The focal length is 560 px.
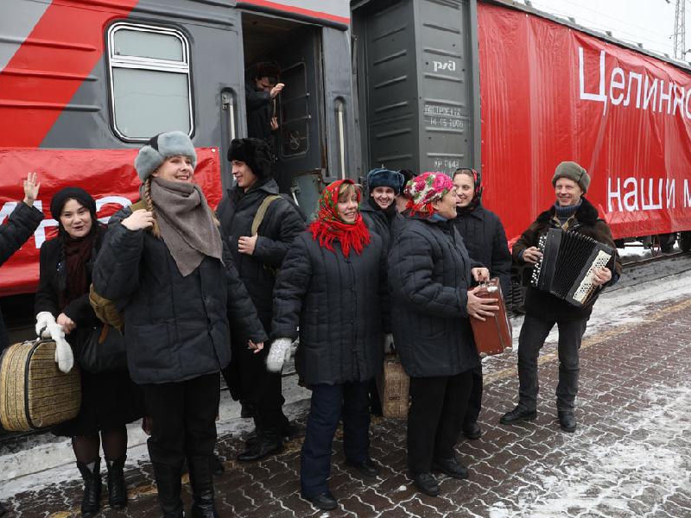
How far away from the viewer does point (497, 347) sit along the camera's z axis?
110 inches

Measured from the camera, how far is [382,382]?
3029mm

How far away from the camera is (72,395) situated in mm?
2677

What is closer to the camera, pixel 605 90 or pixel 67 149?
pixel 67 149

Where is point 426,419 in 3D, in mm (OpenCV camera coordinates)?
(414, 821, 2883)

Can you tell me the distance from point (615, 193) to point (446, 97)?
362cm

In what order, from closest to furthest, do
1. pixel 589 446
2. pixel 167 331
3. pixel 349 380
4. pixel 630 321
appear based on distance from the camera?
1. pixel 167 331
2. pixel 349 380
3. pixel 589 446
4. pixel 630 321

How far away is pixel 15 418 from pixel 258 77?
3543 millimetres

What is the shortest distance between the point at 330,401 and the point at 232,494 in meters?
0.74

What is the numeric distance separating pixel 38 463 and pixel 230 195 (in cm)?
194

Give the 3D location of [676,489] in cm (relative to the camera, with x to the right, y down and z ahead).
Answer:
(170, 118, 288)

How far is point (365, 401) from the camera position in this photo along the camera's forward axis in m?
3.03

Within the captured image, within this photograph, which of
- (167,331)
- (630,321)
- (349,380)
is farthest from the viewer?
(630,321)

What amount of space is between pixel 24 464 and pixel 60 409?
1.01 metres

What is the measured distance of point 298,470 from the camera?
319 centimetres

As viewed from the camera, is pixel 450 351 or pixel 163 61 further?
pixel 163 61

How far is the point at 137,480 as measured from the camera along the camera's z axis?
3096 mm

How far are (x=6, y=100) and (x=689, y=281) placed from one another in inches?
378

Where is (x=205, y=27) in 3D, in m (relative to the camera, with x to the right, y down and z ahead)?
(-0.99, -1.64, 3.99)

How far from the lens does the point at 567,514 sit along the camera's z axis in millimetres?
2679

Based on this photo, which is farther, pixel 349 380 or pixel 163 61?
pixel 163 61

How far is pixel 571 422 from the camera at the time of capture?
11.9 feet

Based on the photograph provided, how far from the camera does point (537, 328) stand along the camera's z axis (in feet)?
12.1
